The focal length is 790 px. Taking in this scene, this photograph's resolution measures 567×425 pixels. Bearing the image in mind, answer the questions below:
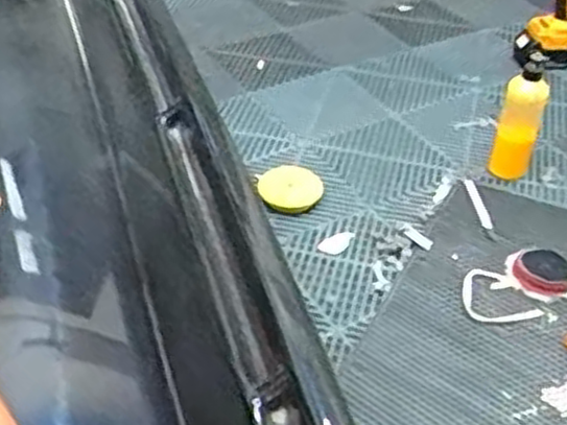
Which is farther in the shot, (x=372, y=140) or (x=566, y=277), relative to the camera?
(x=372, y=140)

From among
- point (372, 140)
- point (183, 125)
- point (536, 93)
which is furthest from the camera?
point (372, 140)

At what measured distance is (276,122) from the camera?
4.709ft

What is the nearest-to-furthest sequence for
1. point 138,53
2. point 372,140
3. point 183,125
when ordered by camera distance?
point 183,125
point 138,53
point 372,140

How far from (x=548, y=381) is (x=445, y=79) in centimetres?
76.1

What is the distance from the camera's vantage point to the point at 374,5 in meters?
1.815

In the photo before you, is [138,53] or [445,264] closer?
[138,53]

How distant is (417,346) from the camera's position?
1.037m

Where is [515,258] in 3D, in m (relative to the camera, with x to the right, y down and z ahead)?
(0.325, 0.064, 1.106)

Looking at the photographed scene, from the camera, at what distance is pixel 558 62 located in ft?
5.157

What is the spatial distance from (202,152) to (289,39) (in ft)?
3.973

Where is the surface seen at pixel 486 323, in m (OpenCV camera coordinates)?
(0.271, 0.148, 1.052)

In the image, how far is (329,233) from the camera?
1.201m

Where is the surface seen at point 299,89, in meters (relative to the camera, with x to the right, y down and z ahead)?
(0.031, -0.244, 1.583)

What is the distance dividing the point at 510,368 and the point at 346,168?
18.73 inches

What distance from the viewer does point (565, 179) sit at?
1333 mm

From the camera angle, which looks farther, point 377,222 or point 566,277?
point 377,222

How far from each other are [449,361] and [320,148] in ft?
1.620

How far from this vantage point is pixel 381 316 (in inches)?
42.65

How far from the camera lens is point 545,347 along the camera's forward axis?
1020 mm

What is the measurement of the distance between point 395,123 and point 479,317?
1.652 ft

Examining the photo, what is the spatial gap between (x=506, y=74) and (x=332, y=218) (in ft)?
1.880

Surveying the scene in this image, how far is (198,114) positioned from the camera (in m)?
0.556
